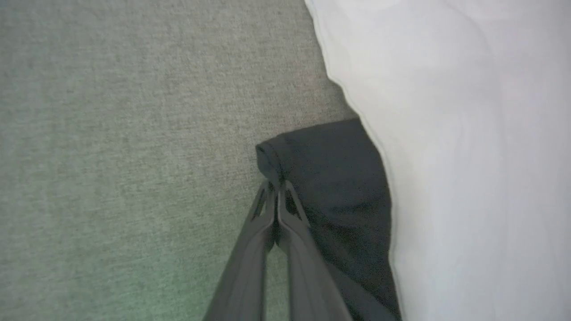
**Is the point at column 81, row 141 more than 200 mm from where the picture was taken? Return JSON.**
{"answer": false}

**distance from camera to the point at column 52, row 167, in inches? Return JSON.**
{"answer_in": 4.0}

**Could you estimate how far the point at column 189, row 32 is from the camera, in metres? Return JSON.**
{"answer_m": 0.127}

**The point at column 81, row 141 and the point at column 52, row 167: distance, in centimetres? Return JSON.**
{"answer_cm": 1.8}

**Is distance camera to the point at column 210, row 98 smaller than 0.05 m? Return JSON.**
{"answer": false}

